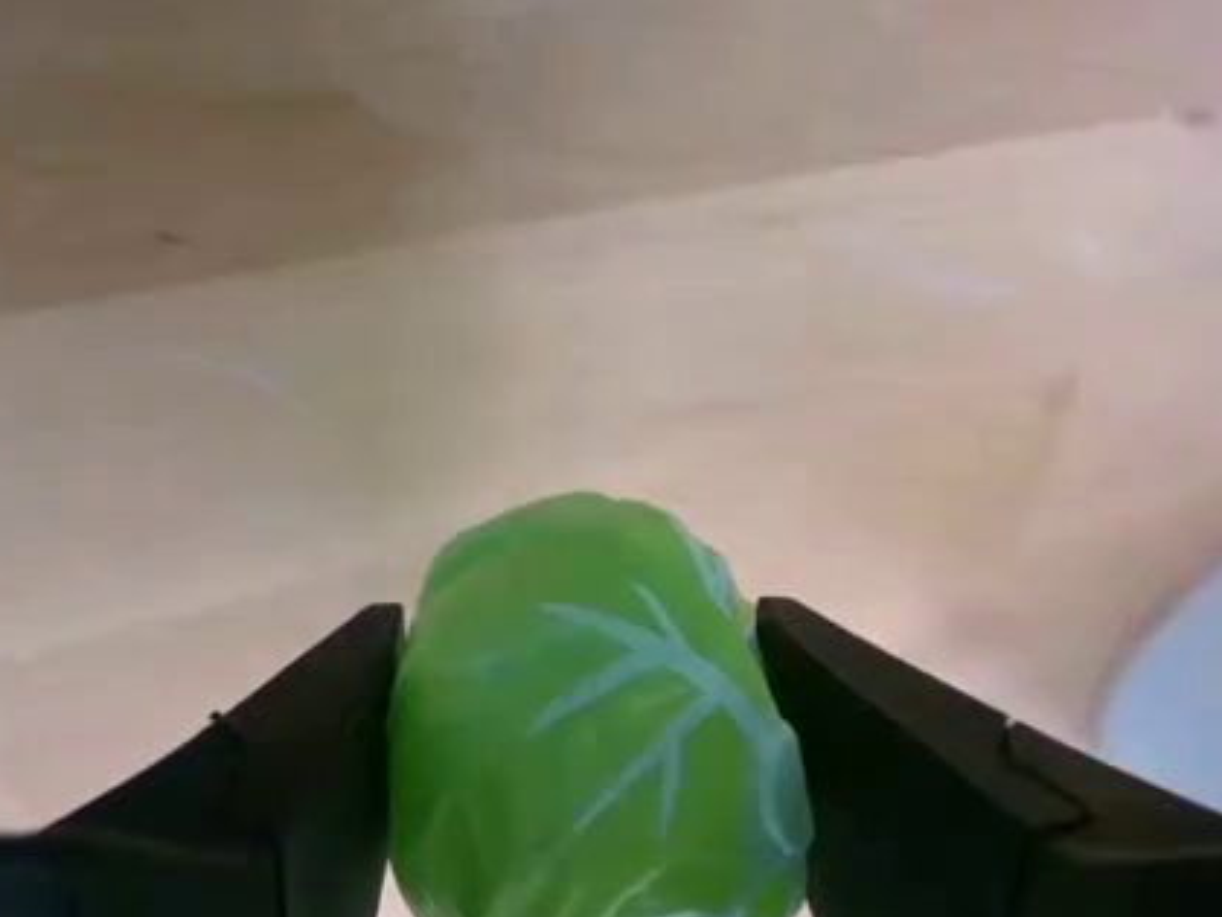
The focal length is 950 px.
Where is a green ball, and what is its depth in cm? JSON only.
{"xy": [600, 804], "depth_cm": 7.4}
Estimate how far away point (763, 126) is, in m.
0.123
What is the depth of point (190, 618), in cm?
13.2
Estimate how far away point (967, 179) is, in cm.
14.1
